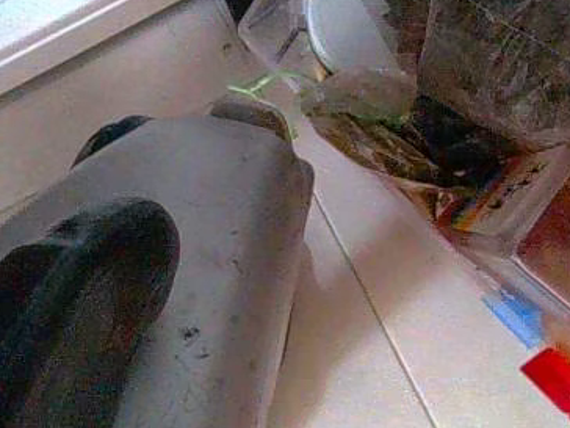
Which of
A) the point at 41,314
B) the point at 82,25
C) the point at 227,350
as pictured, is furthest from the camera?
the point at 82,25

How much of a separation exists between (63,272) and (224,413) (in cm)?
4.3

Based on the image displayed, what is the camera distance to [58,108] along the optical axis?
53.4 centimetres

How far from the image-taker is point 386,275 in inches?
20.87

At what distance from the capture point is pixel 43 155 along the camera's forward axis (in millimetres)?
541

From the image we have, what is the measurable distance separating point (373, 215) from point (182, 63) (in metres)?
0.204

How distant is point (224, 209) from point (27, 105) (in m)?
0.435

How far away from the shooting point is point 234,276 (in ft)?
0.431

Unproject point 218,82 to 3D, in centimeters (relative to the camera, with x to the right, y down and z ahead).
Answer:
(-5.6, -11.1, 53.0)

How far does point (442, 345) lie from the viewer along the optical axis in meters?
0.523

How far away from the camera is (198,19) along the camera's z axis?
524 mm

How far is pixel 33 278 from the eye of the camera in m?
0.074

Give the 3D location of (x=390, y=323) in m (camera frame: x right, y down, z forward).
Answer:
(0.088, 0.089, 0.528)

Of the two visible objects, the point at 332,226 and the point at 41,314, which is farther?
the point at 332,226

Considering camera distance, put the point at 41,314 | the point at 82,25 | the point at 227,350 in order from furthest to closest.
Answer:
the point at 82,25, the point at 227,350, the point at 41,314

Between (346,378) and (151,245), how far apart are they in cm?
46.1

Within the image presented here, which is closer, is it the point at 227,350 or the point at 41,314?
the point at 41,314

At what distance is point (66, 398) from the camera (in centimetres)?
7.3

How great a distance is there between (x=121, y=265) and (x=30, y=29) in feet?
1.347

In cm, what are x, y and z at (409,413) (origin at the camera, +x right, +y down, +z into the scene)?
(10.2, 16.0, 52.5)

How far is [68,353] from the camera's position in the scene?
72 millimetres
